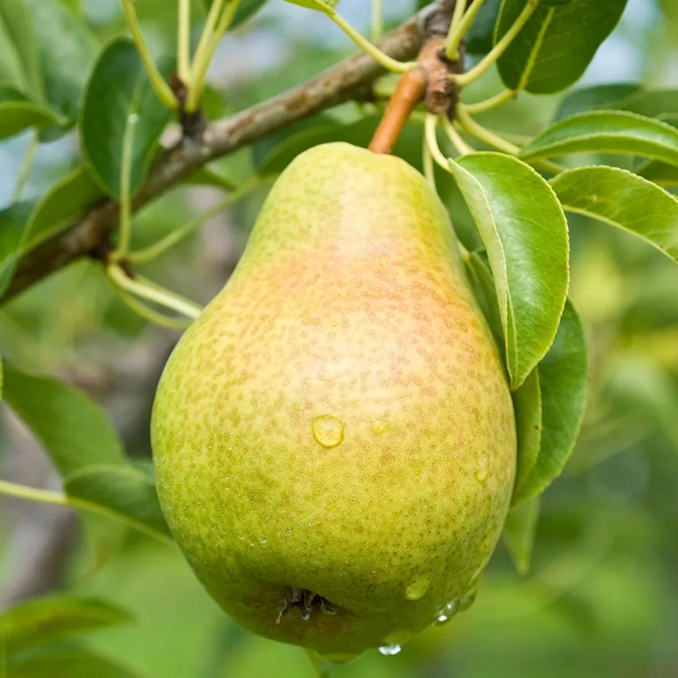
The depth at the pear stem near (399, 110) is 30.3 centimeters.
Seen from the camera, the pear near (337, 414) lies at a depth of 25.8 centimeters.
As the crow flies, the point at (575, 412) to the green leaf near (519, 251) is 3.9 centimeters.
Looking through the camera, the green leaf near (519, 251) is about 27.1 centimeters away.
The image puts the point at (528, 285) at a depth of 26.8 centimeters.
